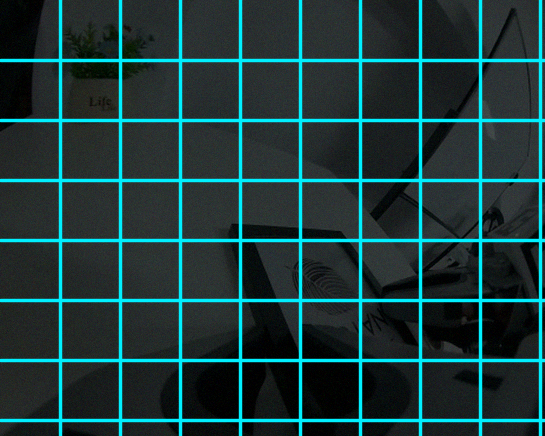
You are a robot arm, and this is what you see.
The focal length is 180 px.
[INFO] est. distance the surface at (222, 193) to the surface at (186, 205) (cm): 4.9
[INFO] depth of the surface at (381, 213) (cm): 55.7
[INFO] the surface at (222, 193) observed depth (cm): 20.4
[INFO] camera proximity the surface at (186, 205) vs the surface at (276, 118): surface at (186, 205)
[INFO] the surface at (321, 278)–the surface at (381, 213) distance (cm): 52.8
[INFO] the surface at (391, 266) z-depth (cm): 25.1
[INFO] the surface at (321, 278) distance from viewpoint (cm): 15.2
